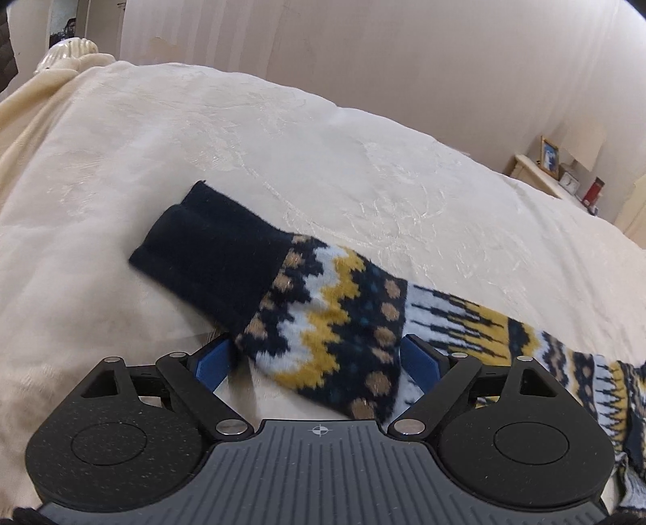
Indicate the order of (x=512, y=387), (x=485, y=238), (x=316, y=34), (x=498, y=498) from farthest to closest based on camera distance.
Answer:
(x=316, y=34) → (x=485, y=238) → (x=512, y=387) → (x=498, y=498)

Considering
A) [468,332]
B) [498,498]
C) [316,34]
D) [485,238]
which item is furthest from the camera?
[316,34]

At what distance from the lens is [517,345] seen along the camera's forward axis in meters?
0.17

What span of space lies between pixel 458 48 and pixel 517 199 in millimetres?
857

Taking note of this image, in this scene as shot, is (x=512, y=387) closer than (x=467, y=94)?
Yes

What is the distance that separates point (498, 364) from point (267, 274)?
5.88 inches

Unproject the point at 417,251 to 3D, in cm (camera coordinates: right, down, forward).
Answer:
(6.6, -1.3, 19.7)

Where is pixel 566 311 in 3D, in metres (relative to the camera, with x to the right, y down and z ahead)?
(0.252, 0.043, 0.229)

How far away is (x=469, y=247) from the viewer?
0.22 meters

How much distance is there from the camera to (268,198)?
169mm

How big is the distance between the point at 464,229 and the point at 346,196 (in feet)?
0.36

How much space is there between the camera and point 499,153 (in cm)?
114.6

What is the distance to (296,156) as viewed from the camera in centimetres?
19.7

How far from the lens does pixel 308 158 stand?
201 millimetres

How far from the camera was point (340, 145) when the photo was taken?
0.23 m

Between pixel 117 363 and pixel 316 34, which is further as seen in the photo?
pixel 316 34

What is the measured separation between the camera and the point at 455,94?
3.039ft

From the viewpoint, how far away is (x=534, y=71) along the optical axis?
0.83 m

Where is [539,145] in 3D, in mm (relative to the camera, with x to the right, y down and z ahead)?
(1083, -614, 1098)

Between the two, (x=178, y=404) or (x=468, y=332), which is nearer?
(x=178, y=404)

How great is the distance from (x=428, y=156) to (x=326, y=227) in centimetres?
18.1

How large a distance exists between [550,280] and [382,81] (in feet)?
2.95

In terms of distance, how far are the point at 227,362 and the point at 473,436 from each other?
99mm
